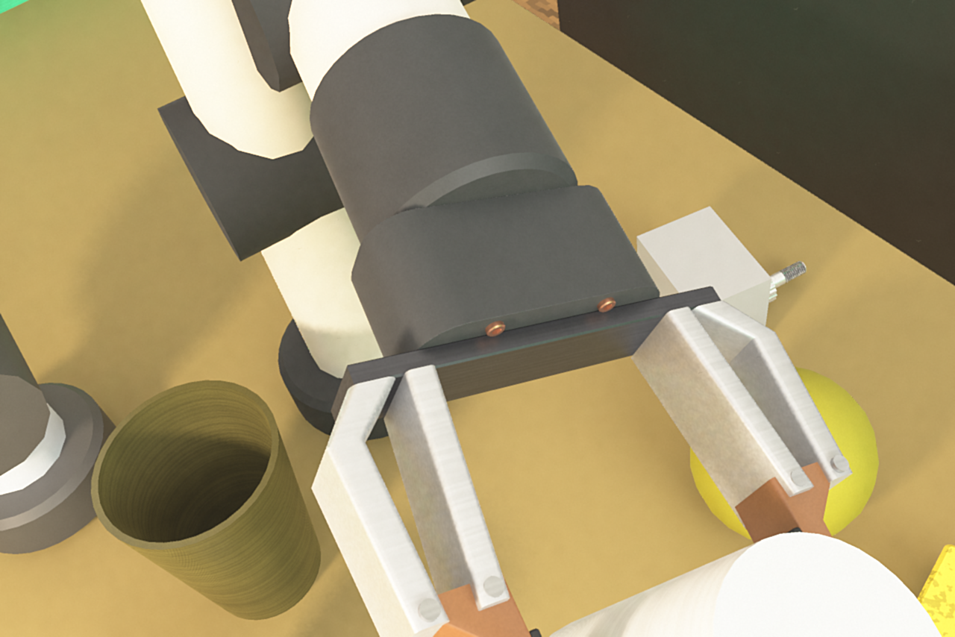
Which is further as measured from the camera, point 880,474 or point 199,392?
point 880,474

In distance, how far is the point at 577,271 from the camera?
25.0cm

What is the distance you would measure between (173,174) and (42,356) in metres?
0.169

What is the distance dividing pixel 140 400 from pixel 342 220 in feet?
0.717

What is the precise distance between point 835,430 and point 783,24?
2.258 ft

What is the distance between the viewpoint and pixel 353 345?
1.615 ft

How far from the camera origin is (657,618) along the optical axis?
0.196 metres

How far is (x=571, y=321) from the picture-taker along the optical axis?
0.819 ft

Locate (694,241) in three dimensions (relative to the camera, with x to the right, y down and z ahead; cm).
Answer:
(11.6, -4.1, 51.1)

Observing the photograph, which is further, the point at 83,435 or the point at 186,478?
the point at 83,435

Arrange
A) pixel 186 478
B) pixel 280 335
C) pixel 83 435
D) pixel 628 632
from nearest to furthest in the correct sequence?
pixel 628 632
pixel 186 478
pixel 83 435
pixel 280 335

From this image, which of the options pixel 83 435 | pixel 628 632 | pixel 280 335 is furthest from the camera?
pixel 280 335

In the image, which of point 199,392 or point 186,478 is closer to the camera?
point 199,392

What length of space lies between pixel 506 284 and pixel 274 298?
392 mm

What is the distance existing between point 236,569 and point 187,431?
0.240 feet

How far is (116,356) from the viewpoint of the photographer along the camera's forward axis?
59.8 centimetres

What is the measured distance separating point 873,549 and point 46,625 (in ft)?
1.351

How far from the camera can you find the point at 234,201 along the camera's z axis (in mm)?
387

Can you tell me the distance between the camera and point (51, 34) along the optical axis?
33.46 inches

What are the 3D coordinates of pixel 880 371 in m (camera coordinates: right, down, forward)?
(0.214, 0.028, 0.507)

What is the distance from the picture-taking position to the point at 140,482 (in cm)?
43.8

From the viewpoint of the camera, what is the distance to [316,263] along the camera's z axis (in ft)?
1.452

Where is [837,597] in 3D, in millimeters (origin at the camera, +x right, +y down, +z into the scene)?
(70, 54, 186)
